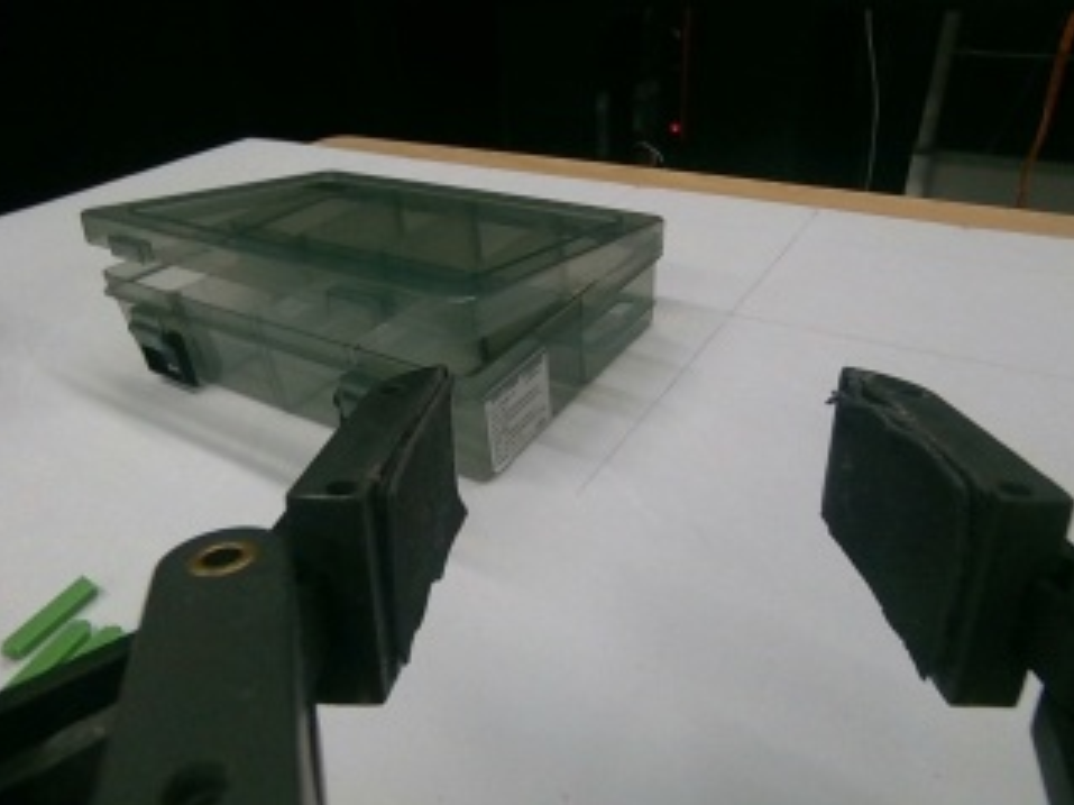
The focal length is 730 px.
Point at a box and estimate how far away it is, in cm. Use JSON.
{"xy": [321, 281], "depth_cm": 22.7}
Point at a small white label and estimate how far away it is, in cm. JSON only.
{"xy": [520, 402], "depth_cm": 24.1}
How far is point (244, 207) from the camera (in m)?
0.339
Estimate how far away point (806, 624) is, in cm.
18.9
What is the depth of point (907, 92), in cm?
149.8
